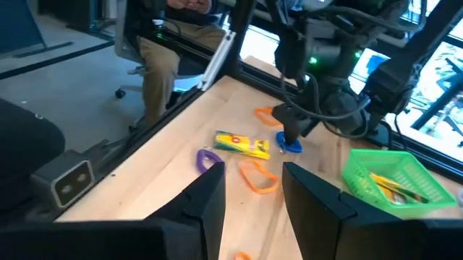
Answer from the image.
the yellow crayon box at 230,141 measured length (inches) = 3.7
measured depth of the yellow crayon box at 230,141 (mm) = 393
